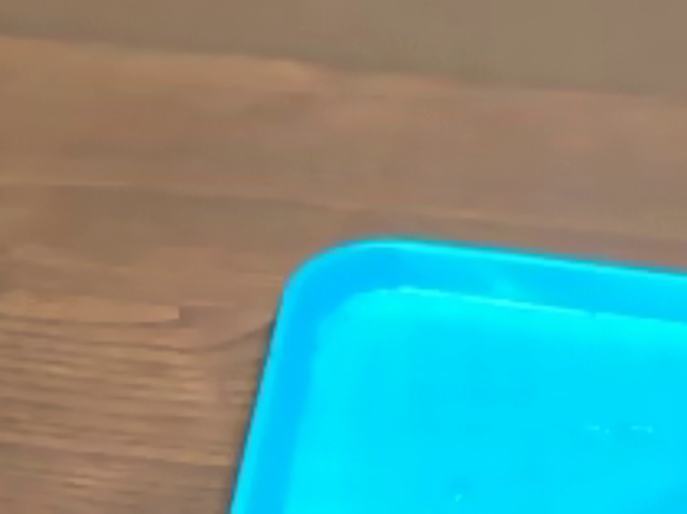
Query: Now determine: the spot at x=8, y=27 or the spot at x=43, y=151, which is farther from the camera?
Result: spot at x=8, y=27
Query: Would the spot at x=343, y=476 be more than 14 cm from the camera in this shot?
Result: Yes.
Query: Now determine: the spot at x=14, y=99 or the spot at x=180, y=300, which is farther from the camera?
Result: spot at x=14, y=99
Query: how much further is the spot at x=288, y=209 than the spot at x=340, y=473 from the cam
Give it in centimeters.
Result: 13.5
